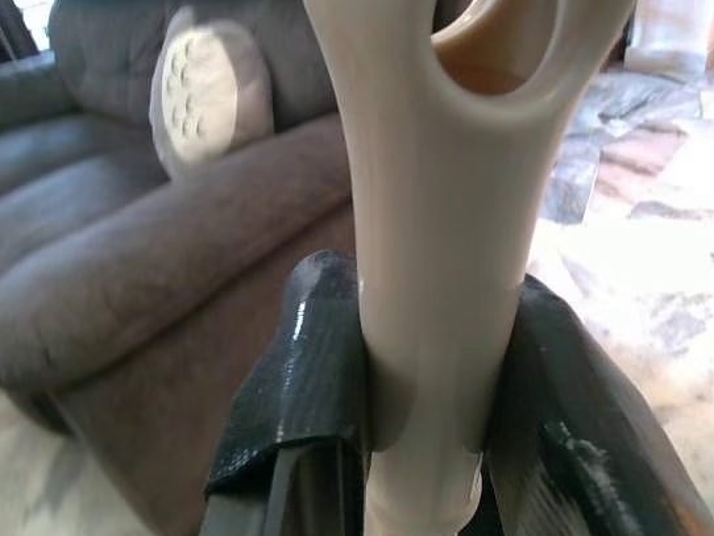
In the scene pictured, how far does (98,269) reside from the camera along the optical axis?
0.597 meters

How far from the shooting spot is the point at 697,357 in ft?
3.248

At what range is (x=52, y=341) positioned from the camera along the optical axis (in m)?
0.548

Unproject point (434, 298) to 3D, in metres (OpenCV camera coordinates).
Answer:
(0.009, 0.003, 0.062)

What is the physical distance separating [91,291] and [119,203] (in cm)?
38.6

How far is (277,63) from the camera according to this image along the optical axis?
0.882 metres

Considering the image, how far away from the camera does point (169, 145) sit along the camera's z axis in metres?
0.907

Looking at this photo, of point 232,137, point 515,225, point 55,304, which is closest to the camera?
point 515,225

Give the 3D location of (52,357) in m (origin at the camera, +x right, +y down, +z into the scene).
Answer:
(-0.300, 0.088, 0.545)

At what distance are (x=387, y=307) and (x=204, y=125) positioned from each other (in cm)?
85.1

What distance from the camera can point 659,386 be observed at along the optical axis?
955mm

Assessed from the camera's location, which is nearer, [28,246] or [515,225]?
[515,225]

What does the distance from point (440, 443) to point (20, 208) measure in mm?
1096

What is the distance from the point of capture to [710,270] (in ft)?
3.836

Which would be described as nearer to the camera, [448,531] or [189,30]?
[448,531]

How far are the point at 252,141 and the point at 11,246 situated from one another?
423 mm

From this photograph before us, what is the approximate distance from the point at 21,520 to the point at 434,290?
3.859 feet

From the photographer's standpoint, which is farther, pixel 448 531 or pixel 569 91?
pixel 448 531

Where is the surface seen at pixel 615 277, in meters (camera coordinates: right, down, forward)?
(0.597, 0.021, 1.209)

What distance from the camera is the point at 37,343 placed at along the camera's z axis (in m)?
0.546

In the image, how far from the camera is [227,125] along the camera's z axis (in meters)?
0.840

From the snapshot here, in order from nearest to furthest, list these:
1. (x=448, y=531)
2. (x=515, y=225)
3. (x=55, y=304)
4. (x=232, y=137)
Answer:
(x=515, y=225), (x=448, y=531), (x=55, y=304), (x=232, y=137)
